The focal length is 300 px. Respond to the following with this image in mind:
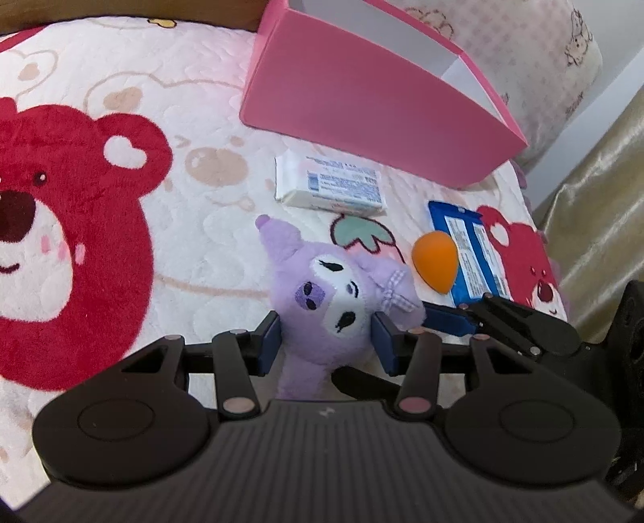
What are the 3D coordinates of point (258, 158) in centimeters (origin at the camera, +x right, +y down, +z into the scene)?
(-5.3, -7.1, 22.7)

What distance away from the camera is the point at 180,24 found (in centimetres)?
25.0

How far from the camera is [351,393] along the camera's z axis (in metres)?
0.14

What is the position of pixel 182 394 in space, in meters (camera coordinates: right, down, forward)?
(-0.034, 0.035, 0.059)

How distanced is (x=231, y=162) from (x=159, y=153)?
0.06m

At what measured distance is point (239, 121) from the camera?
0.23 metres

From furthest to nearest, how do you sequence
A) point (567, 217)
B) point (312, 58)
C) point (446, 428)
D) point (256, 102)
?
point (567, 217), point (256, 102), point (312, 58), point (446, 428)

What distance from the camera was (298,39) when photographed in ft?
0.53

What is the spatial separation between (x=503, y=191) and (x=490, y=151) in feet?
0.51

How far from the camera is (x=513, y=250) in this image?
34.0cm

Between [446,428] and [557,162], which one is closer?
[446,428]

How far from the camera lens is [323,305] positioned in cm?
14.1

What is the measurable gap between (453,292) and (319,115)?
0.20 m

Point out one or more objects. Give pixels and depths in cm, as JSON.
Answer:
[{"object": "purple plush toy", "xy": [326, 298], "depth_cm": 14.2}, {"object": "open pink box", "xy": [362, 101], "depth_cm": 21.6}, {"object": "bear-print blanket", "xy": [81, 225], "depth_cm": 13.8}]

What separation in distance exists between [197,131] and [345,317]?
180 mm

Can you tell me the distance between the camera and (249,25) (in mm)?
293

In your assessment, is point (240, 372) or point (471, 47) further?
point (471, 47)

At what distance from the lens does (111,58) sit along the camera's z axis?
7.51 inches
